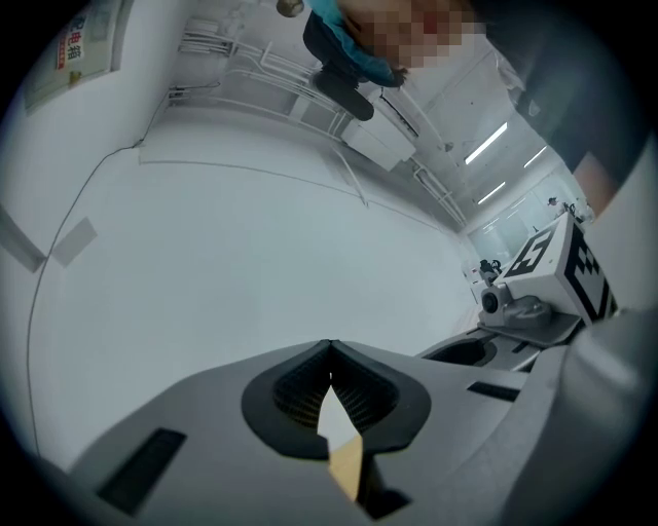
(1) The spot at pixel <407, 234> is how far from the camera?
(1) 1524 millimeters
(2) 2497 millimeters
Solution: 1
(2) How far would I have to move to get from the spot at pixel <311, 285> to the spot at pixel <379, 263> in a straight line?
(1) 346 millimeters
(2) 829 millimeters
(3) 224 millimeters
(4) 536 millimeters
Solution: 4
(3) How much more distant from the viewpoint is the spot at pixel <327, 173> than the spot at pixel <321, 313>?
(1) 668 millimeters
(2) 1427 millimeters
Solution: 1
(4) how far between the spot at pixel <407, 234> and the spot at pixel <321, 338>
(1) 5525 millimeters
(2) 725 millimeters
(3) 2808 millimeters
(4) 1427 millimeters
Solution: 4
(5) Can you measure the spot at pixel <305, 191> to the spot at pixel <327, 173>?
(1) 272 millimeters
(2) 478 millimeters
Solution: 2
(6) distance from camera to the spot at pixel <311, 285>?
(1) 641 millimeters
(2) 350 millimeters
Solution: 1
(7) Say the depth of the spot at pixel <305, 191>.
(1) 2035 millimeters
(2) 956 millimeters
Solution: 2
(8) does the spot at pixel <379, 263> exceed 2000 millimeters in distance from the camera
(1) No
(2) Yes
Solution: 1
